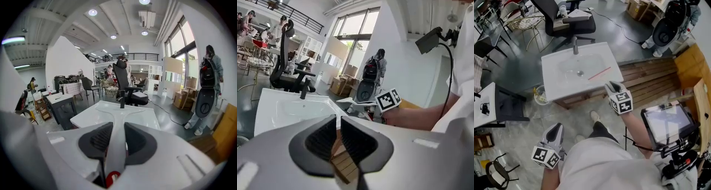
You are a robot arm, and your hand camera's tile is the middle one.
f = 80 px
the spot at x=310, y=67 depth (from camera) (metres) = 4.40
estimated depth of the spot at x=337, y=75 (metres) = 3.71
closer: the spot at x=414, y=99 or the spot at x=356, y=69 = spot at x=414, y=99
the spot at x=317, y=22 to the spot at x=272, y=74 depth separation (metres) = 3.59
